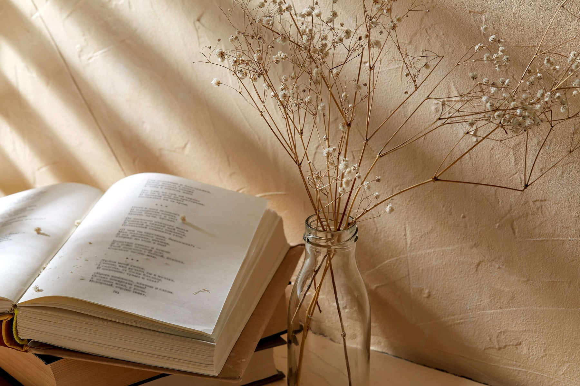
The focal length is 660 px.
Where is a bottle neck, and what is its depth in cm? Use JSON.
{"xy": [329, 234], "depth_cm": 36.9}
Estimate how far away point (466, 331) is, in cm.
44.6
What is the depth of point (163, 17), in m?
0.500
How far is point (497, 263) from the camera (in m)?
0.426
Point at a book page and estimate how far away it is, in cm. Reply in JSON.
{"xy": [156, 249], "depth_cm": 41.2}
